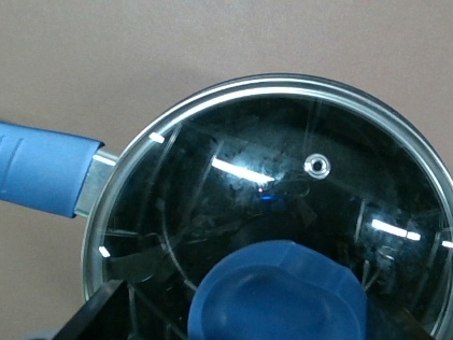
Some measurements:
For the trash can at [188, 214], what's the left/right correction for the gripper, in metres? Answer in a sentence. I'd need a view that shows the trash can, and this one doesn't.
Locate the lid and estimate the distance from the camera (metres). [285, 166], 0.176 meters
